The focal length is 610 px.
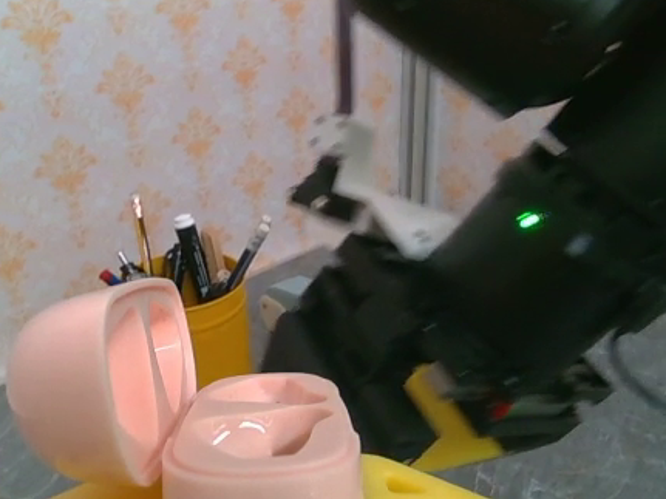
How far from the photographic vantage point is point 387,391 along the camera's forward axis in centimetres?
18.2

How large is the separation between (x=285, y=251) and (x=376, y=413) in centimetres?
58.3

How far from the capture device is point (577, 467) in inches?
16.18

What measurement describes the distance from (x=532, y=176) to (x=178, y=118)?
48.2 centimetres

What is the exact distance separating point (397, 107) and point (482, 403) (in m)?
0.70

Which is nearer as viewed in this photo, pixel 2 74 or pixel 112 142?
pixel 2 74

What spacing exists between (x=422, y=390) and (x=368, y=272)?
3.9 cm

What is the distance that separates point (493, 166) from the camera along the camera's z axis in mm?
814

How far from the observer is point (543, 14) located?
156mm

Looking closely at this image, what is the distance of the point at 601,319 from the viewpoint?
18.1 centimetres

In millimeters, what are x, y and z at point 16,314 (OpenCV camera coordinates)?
(-289, 59, 525)

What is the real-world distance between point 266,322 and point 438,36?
16.89 inches

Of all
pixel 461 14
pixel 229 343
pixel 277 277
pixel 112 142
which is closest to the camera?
pixel 461 14

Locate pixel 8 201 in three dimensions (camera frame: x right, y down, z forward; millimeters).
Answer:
(-280, -42, 497)

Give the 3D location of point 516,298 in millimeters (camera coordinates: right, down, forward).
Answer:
(53, 14, 182)

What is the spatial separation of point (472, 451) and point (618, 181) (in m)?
0.12

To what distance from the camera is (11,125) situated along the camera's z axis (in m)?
0.48

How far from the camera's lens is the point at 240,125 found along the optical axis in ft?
2.16

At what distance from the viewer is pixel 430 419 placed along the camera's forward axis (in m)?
0.19

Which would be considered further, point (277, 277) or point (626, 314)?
point (277, 277)

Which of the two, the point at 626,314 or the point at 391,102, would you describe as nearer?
the point at 626,314

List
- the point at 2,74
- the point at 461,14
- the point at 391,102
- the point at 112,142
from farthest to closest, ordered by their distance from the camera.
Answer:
the point at 391,102 > the point at 112,142 > the point at 2,74 > the point at 461,14

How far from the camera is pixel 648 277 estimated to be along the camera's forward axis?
177mm
